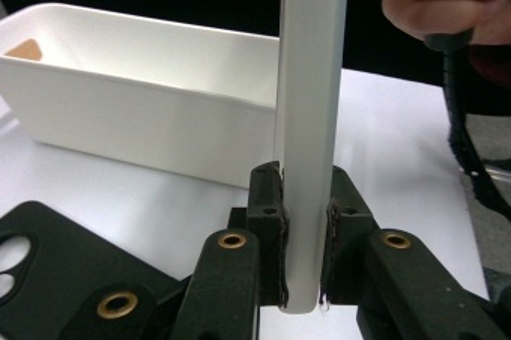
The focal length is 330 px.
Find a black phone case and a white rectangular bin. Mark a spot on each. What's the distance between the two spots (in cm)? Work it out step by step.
Black phone case: pixel (72, 265), depth ≈ 21.7 cm
White rectangular bin: pixel (143, 92), depth ≈ 22.4 cm
Difference in the image plane ≈ 12.6 cm
Depth difference = 22.4 - 21.7 = 0.7 cm
Total distance = √(difference in the image plane² + depth difference²) = √(12.6² + 0.7²) = 12.6 cm
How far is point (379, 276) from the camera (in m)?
0.07
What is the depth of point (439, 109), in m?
0.39
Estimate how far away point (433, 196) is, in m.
0.29
